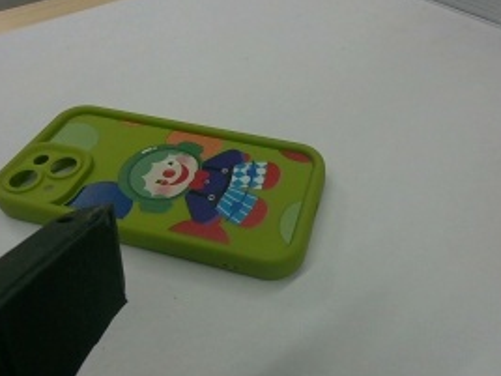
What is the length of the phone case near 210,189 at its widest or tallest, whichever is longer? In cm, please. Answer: 15.1 cm
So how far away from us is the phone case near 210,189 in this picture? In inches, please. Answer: 7.6 in
